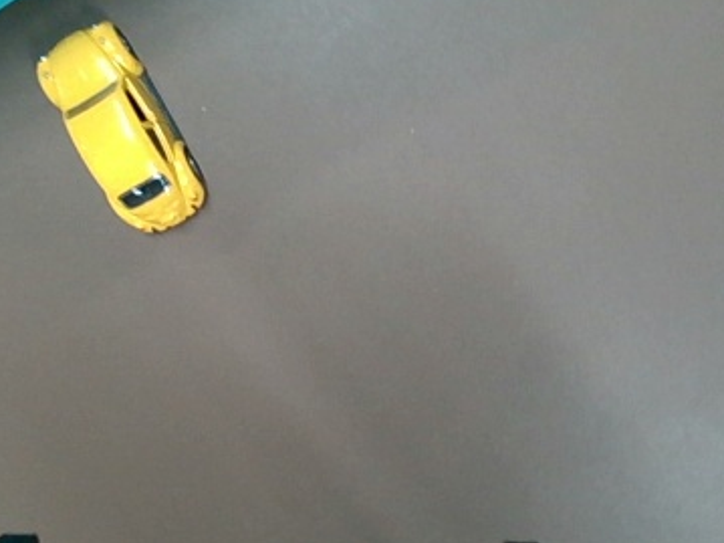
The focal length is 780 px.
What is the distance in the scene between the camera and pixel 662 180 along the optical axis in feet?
1.307

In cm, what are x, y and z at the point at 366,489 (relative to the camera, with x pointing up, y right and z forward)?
(-12.1, 0.2, 43.3)

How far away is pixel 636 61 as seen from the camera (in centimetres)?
38.9

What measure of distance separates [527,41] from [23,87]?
0.259 metres

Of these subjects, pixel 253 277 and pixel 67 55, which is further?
pixel 253 277

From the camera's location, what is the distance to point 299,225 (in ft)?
1.341

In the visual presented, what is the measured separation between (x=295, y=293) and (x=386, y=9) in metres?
0.151

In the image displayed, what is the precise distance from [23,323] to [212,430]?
0.396ft

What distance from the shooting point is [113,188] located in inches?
14.79

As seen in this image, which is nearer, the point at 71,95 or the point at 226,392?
the point at 71,95

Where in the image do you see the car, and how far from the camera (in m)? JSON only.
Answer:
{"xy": [122, 148], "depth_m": 0.369}

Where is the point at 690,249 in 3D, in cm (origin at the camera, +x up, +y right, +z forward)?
(1.1, 16.6, 40.4)

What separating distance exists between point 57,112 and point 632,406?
340mm

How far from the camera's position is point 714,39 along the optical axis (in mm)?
386

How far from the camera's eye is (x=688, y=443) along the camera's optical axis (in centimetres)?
42.2

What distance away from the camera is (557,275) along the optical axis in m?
0.409

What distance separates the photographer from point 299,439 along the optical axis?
1.407ft

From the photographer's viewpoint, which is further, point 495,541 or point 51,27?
point 495,541
